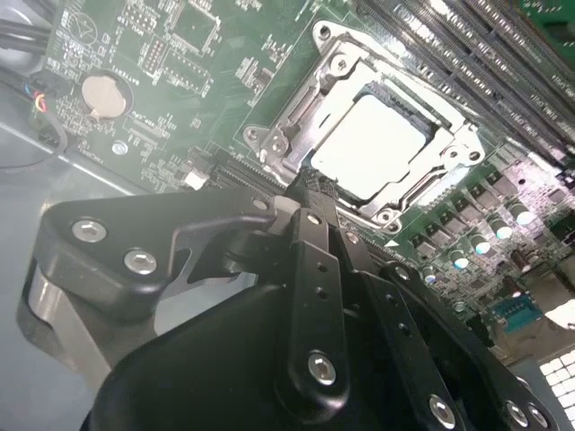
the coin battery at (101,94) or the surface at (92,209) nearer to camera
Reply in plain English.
In this photo, of the coin battery at (101,94) and the surface at (92,209), the one closer to the camera is the surface at (92,209).
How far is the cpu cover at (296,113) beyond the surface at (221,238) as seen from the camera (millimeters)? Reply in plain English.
The depth gap between the surface at (221,238) and the farther cpu cover at (296,113) is 54 mm.
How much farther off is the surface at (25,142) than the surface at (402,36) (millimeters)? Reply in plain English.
The range offset of the surface at (25,142) beyond the surface at (402,36) is 28 mm.
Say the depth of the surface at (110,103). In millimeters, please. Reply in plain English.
The camera's distance to the surface at (110,103) comes out to 163 mm.
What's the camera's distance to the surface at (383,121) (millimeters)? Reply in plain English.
The surface at (383,121) lies at roughly 159 mm from the camera.
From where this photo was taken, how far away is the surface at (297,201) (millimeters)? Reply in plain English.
The depth of the surface at (297,201) is 141 mm.
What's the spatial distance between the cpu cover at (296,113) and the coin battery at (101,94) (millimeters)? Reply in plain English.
As the crow flies, the cpu cover at (296,113) to the coin battery at (101,94) is 89 mm.
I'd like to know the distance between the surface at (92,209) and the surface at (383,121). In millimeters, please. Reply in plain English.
The distance from the surface at (92,209) to the surface at (383,121) is 125 mm.
